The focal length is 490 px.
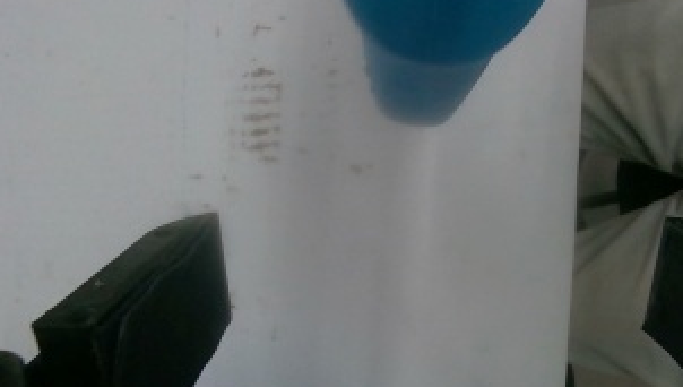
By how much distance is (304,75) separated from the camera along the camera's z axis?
0.378 metres

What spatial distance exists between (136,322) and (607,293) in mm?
487

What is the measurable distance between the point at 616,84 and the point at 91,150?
0.460m

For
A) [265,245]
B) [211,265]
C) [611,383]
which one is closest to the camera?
[211,265]

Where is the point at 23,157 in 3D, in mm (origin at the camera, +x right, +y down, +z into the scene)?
(-254, -28, 420)

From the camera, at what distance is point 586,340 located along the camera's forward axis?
1.519ft

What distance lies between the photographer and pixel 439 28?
0.317ft

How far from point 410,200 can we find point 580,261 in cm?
23.4

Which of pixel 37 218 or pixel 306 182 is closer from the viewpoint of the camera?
pixel 306 182

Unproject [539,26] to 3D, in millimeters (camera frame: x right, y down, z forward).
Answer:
(144, -122, 349)

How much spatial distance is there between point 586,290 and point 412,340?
0.220 metres

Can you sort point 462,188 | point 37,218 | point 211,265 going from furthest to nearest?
point 37,218, point 462,188, point 211,265

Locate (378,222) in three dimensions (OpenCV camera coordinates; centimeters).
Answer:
(2.9, 2.2, 36.4)

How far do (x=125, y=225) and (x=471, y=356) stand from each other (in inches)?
11.27

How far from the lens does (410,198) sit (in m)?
0.360

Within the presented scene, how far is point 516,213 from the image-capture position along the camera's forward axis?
1.135ft

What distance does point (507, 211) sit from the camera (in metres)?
0.347

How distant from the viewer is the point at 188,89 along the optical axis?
0.395 m

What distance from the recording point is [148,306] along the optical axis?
0.236 ft

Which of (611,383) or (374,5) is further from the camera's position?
(611,383)

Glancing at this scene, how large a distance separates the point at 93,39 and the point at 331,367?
318 millimetres

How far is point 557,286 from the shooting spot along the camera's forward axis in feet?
1.112

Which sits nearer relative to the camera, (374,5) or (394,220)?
(374,5)
